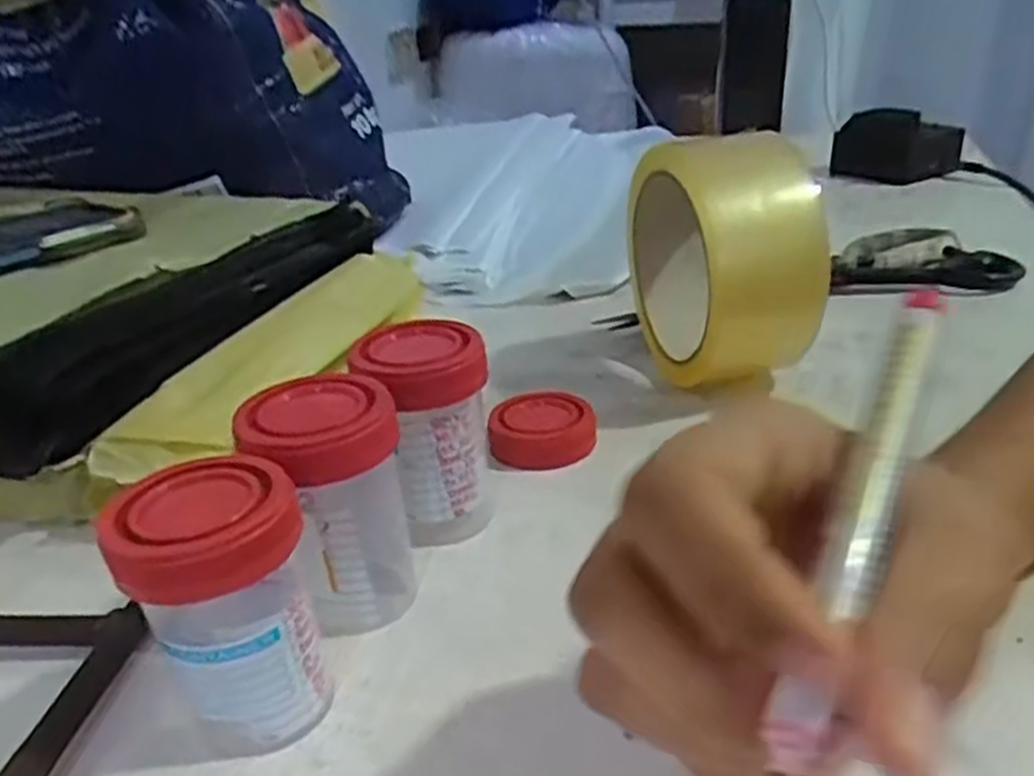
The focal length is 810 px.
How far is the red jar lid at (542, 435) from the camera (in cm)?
33.0
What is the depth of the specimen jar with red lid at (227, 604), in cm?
20.3
